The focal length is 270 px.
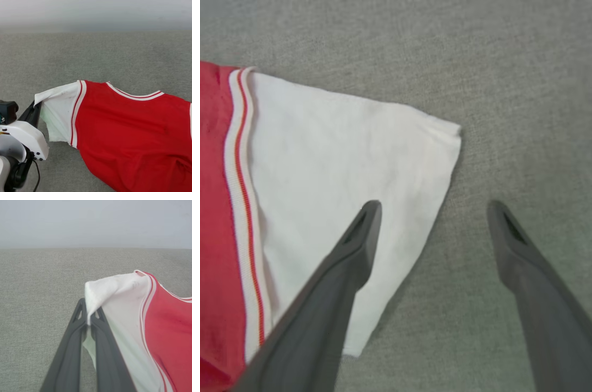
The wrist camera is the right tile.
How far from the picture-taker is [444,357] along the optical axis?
12.9 centimetres

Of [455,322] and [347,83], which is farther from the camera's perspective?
[347,83]

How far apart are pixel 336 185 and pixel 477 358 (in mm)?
111

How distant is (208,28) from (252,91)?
73 mm

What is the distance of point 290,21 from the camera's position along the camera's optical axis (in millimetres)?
167

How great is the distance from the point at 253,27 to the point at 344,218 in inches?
5.49

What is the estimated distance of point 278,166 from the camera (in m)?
0.154

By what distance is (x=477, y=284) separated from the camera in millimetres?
126

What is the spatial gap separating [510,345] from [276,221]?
135 mm

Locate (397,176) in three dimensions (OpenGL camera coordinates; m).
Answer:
(0.001, 0.010, -0.135)

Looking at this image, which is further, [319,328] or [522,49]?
[522,49]

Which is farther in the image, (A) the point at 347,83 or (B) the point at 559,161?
(A) the point at 347,83

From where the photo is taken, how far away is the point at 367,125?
0.138 meters

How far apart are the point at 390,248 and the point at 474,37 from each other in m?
0.119

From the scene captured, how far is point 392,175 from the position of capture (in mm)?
135

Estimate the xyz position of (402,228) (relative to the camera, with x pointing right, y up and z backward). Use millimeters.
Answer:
(3, -16, -134)

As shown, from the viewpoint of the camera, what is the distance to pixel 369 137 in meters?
0.138

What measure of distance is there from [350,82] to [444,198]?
83 millimetres

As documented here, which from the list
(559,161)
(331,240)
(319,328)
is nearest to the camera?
(319,328)

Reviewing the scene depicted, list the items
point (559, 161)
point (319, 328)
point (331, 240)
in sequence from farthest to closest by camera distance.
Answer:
point (331, 240) → point (559, 161) → point (319, 328)

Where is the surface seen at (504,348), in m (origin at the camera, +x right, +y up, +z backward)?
(0.052, -0.073, -0.121)

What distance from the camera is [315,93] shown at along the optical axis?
15.1cm

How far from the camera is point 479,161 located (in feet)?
0.420
